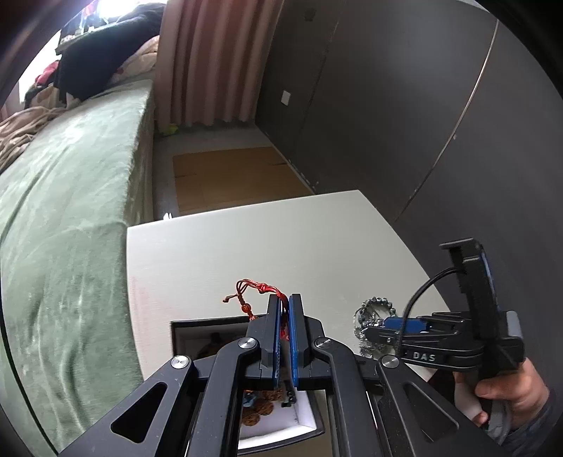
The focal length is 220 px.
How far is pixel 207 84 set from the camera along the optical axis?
1.112m

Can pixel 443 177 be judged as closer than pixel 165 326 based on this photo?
No

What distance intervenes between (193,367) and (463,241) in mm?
188

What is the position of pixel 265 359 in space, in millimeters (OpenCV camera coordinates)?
(-7, 45, 75)

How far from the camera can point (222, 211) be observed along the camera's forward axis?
0.318 metres

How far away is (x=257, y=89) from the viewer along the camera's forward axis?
134.9cm

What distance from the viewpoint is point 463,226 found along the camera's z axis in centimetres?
49.2

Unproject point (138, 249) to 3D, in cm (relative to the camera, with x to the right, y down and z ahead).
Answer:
(-19.1, 0.7, 24.2)

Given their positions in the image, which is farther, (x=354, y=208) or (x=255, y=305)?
(x=354, y=208)

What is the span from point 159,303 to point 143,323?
0.031 meters

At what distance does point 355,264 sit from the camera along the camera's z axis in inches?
12.27

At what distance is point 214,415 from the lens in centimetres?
4.5

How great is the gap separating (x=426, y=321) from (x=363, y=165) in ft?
2.500

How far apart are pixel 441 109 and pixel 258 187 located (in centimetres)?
91.6

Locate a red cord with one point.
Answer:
(262,289)

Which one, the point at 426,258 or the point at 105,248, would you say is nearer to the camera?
the point at 105,248

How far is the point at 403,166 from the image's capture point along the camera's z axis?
0.651 meters

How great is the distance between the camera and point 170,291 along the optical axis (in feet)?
0.728
